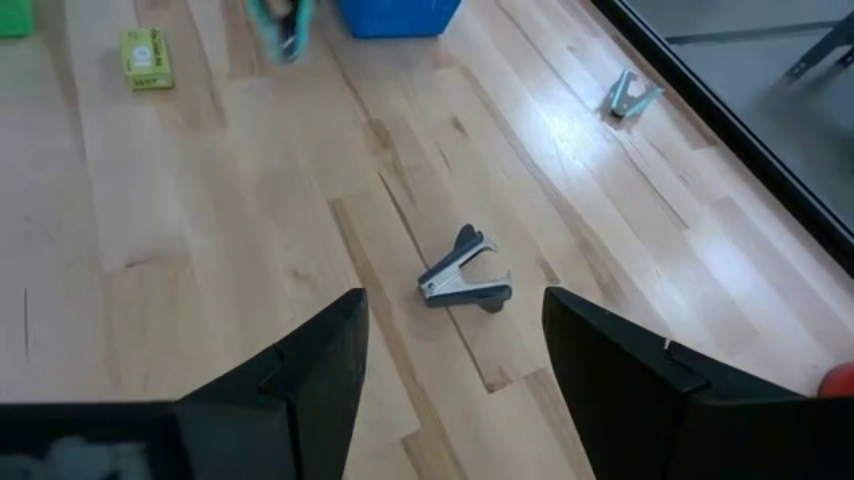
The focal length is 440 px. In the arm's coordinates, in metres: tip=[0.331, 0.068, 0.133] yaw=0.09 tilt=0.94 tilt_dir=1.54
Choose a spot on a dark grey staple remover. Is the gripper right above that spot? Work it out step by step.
Dark grey staple remover: at (446, 288)
Where the gripper would land: (398, 421)
Offset right in the picture: about 0.025 m
Offset up in the picture: about 0.074 m
Picture right, in the arm's axes = (cos(yaw), sin(yaw)) = (cos(0.09), sin(0.09)) = (0.996, 0.090)
Picture up, in the arm's axes = (-sin(yaw), cos(yaw)) = (-0.090, 0.996)
Move = offset right * picture right + offset up * picture up = 0.025 * (0.996, 0.090) + 0.074 * (-0.090, 0.996) = (0.018, 0.076) m
New position = tip + move = (0.331, 0.068) + (0.018, 0.076) = (0.349, 0.144) m
Distance to move = sqrt(0.018^2 + 0.076^2) = 0.078 m
Lined up (within 0.02 m)? 0.078 >= 0.02, so no
